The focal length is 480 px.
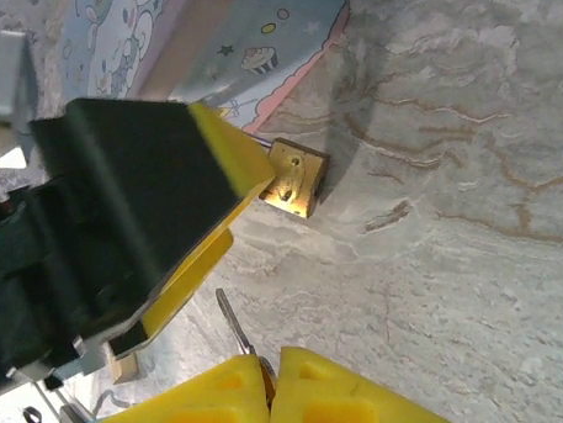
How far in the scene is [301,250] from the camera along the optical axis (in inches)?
9.18

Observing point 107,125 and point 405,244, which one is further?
point 405,244

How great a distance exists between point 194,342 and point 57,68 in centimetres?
50.0

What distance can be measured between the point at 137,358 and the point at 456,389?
295 millimetres

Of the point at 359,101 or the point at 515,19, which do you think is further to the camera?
the point at 359,101

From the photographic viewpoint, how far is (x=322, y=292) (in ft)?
0.728

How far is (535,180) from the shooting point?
0.483ft

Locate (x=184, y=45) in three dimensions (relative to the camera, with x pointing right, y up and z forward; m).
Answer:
(-0.039, 0.066, 0.187)

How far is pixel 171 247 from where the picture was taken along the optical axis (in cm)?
11.7

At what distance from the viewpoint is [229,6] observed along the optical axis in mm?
177

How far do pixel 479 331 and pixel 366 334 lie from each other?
51 mm

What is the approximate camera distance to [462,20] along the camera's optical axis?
16.6 centimetres

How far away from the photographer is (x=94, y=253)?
113mm

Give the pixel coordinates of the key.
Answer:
(233, 326)

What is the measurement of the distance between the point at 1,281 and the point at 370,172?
0.140 m

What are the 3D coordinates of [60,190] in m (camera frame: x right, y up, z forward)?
(-0.053, 0.005, 0.114)

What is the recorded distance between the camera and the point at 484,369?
16.0 cm

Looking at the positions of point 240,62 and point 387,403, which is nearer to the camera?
point 387,403
